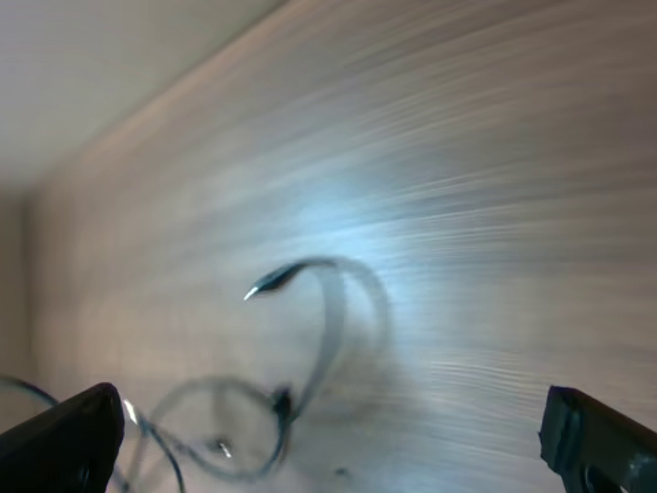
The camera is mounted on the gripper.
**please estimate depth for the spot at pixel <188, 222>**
22.0 in

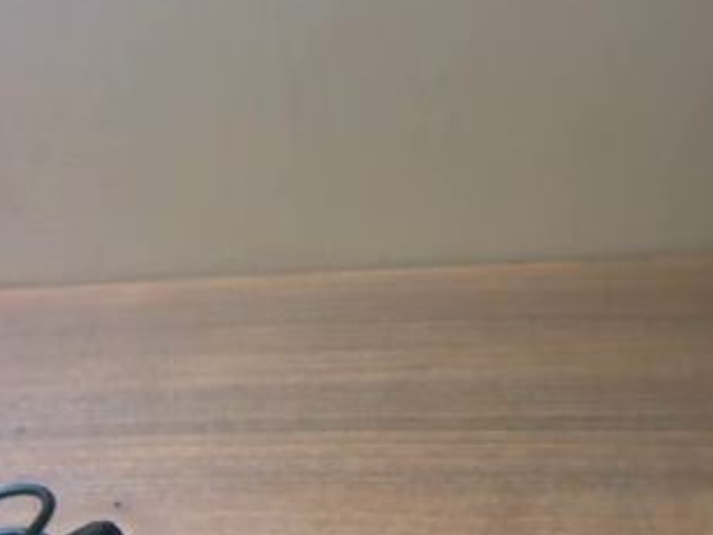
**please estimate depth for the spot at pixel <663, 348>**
18.2 in

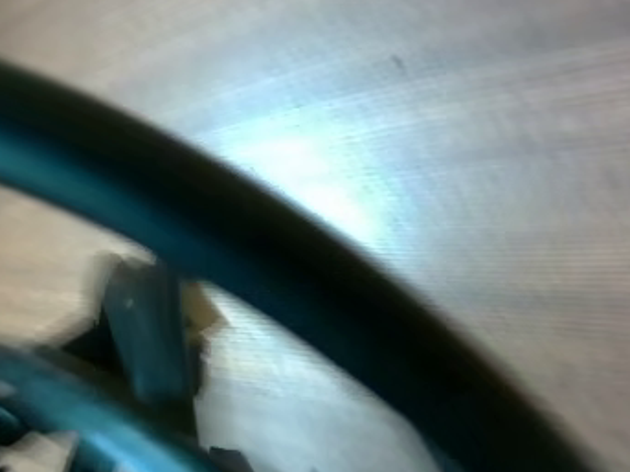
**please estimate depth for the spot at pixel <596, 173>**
9.6 in

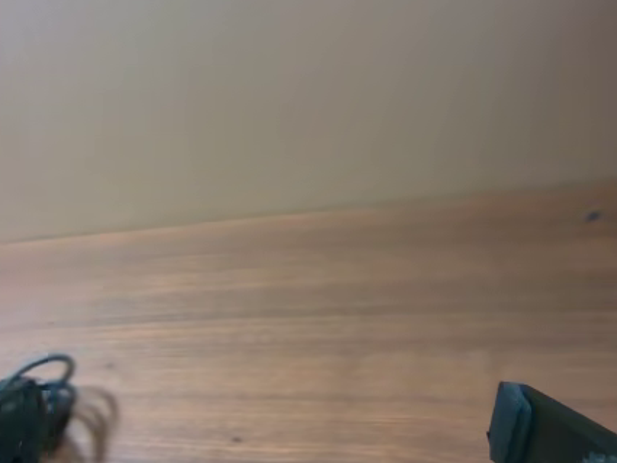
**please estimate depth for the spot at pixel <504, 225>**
20.7 in

